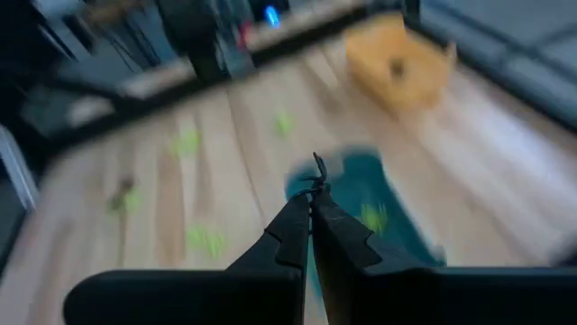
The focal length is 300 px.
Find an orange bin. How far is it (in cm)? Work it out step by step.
Pixel: (399, 66)
Opposite edges: (344, 33), (442, 88)
Apparent size = √((442 - 344)² + (88 - 33)²) = 112 px
Real size ≈ 16.7 cm
Depth = focal length × real size / apparent size = 300 × 16.7 / 112 = 44.7 cm
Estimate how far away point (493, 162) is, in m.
0.317
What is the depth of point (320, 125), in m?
0.428
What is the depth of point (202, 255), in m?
0.342
